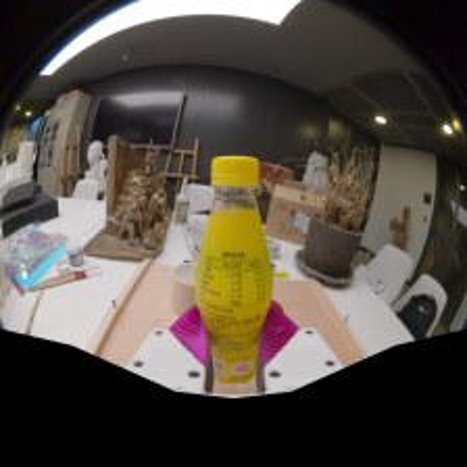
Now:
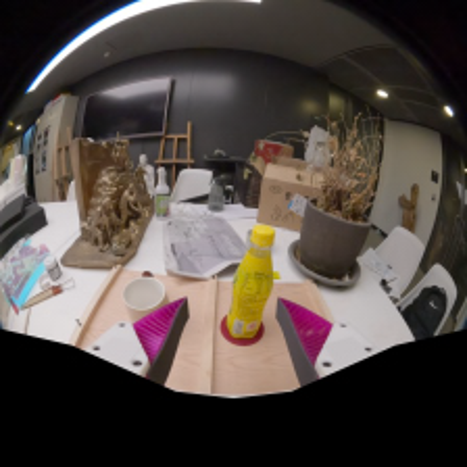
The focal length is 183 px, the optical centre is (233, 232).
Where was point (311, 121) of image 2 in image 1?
[311, 147]
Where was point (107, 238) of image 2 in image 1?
[137, 233]
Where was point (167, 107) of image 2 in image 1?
[178, 121]
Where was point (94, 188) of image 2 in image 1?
[123, 187]
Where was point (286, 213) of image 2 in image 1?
[290, 228]
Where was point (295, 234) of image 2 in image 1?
[296, 246]
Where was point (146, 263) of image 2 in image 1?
[174, 259]
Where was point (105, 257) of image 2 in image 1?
[135, 249]
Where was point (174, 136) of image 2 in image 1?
[181, 151]
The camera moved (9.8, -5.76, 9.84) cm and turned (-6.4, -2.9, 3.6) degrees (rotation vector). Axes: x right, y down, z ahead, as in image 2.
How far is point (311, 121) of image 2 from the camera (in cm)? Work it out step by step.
In image 1: (311, 147)
Lens distortion: too large to triangulate
Depth ≈ 216.4 cm
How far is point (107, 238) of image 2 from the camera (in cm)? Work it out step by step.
In image 1: (137, 233)
Lens distortion: too large to triangulate
Depth ≈ 47.4 cm
